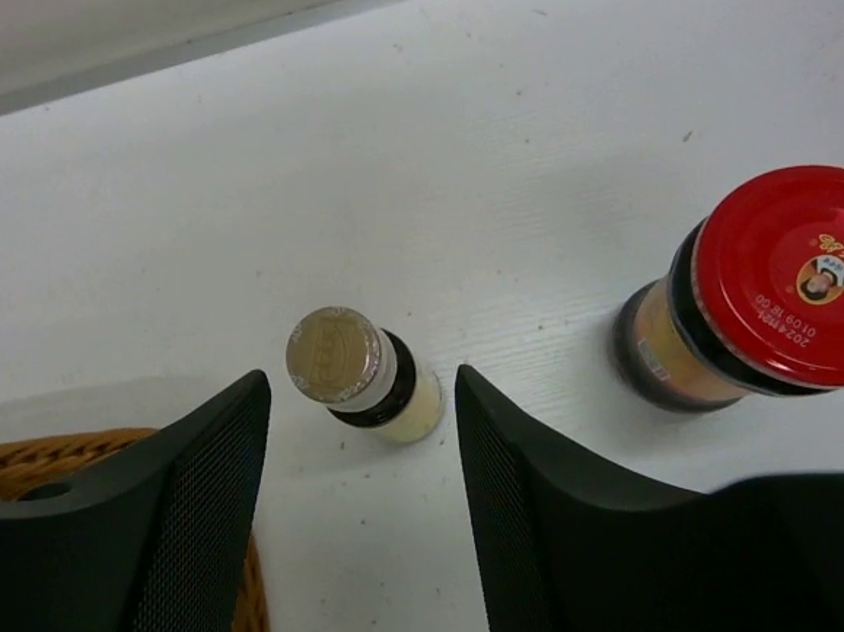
[request] How far away does the red-lidded jar @ column 749, row 296 sit from the point where this was shot in centimeters? Leave out the unit.
[reply] 16.2
[request] How far away does the small pale-capped bottle @ column 350, row 369 sit from the point where this was shot in centimeters? Leave out the unit.
[reply] 16.0
[request] Which way, and how far, should the hand shift sideways to be centered on the red-lidded jar @ column 749, row 296 in centimeters? Leave out the unit. Positive means right.
[reply] 11.1
